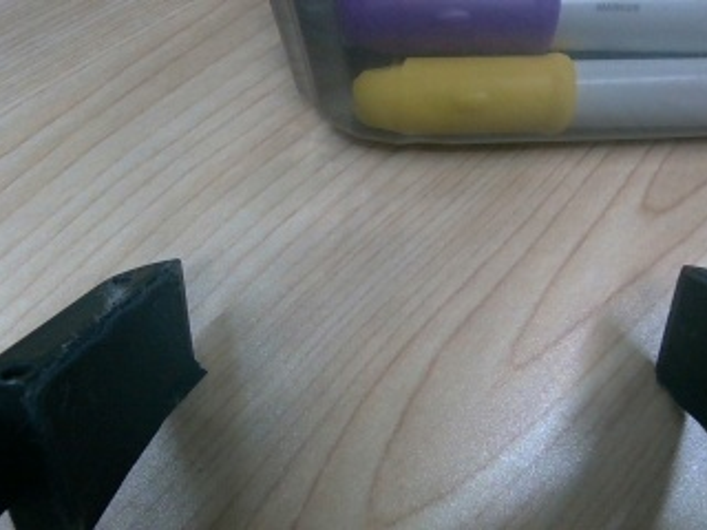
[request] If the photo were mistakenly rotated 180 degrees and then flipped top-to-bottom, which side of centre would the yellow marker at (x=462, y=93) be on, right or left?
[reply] Left
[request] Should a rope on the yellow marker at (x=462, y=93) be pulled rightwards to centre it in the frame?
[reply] No
